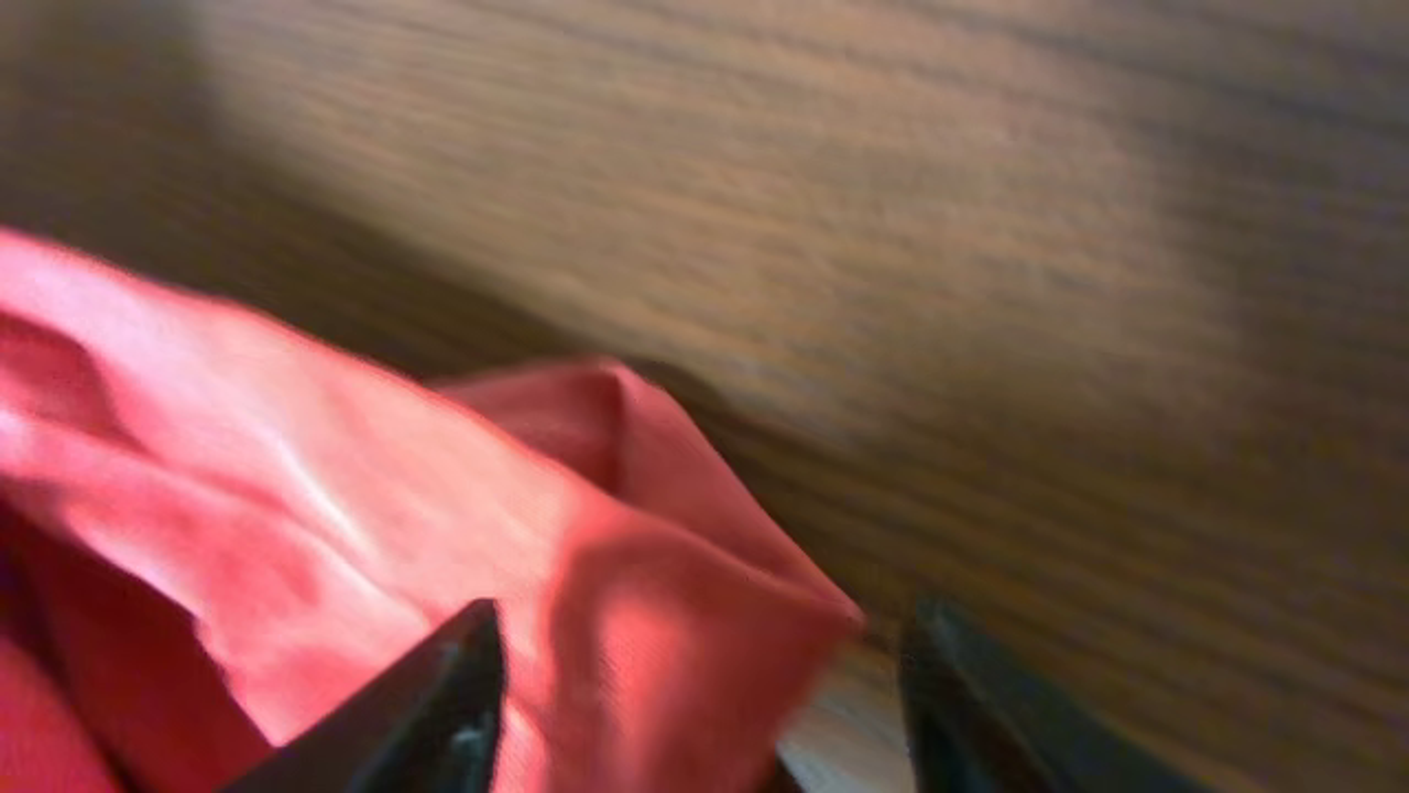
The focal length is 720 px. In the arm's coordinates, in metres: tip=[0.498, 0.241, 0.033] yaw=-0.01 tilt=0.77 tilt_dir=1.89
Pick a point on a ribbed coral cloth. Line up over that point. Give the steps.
Ribbed coral cloth: pixel (271, 505)
Going straight down, the gripper lands at: (750, 644)
Offset right in the picture ≈ -0.102 m
Offset up in the picture ≈ 0.026 m
Picture right, in the arm's axes = (cos(yaw), sin(yaw)) = (cos(-0.01), sin(-0.01)) = (1.000, -0.010)
Picture up, in the arm's axes = (-sin(yaw), cos(yaw)) = (0.010, 1.000)
Move = offset right × picture right + offset up × picture up = -0.102 × (1.000, -0.010) + 0.026 × (0.010, 1.000) = (-0.102, 0.027) m
Goal = tip + move = (0.498, 0.241) + (-0.102, 0.027) = (0.396, 0.268) m
Distance to move = √((-0.102)² + 0.027²) = 0.106 m
Lined up already (within 0.02 m)? 0.106 ≥ 0.02, so no
